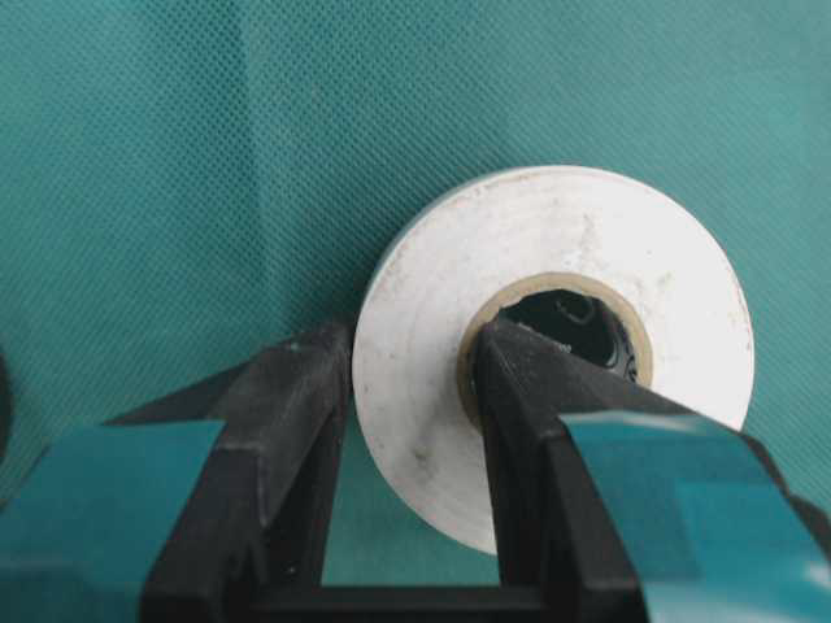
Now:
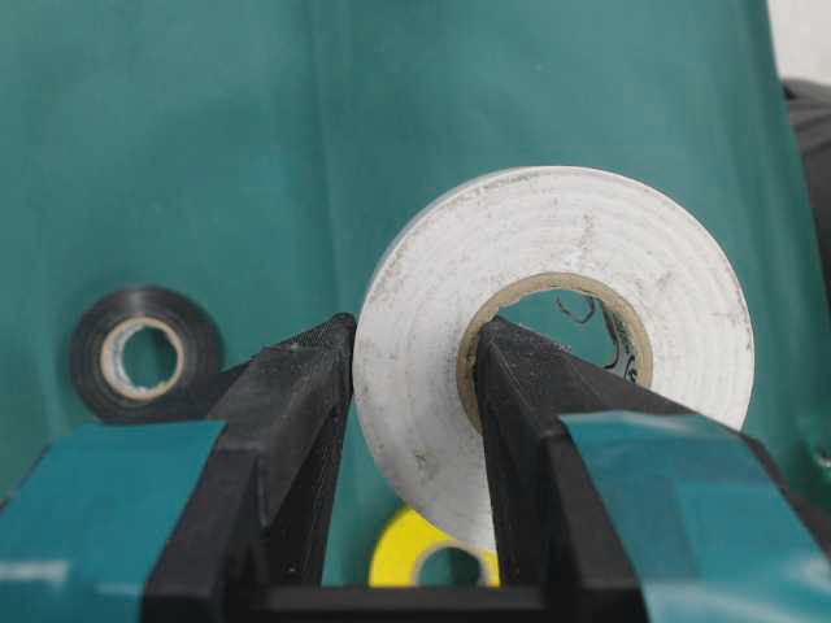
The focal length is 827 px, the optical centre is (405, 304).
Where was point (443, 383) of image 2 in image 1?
moved
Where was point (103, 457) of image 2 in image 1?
on the gripper
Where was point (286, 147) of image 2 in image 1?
out of view
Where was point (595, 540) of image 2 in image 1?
on the gripper
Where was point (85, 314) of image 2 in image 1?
out of view
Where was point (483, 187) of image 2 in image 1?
moved
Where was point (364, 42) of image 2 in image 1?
out of view
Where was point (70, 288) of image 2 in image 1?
out of view
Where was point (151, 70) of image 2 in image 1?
out of view
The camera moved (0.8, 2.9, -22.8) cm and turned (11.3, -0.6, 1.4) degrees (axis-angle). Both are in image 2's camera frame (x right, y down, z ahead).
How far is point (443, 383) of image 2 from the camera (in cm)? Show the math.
In image 1: it moved, so can't triangulate
Estimated depth ~ 15.3 cm
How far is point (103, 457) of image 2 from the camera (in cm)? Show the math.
In image 1: it moves with the camera, so can't triangulate
Estimated depth ~ 9.1 cm
